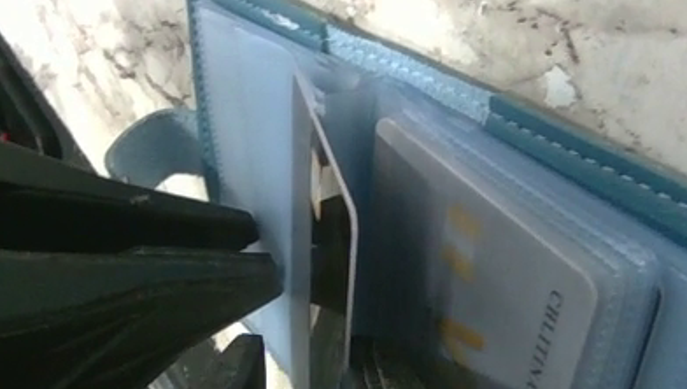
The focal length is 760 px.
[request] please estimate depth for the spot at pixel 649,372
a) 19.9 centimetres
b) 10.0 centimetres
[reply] b) 10.0 centimetres
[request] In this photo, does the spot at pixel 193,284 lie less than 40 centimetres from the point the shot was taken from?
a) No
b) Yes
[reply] b) Yes
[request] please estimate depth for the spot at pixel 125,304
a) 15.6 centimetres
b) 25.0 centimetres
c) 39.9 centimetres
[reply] a) 15.6 centimetres
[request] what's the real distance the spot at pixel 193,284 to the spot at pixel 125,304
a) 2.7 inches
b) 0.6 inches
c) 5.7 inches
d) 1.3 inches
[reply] b) 0.6 inches
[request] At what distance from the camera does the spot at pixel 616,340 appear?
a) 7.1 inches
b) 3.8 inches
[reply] b) 3.8 inches
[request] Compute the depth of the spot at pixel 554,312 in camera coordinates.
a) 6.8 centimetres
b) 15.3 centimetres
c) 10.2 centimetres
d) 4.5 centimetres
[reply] c) 10.2 centimetres
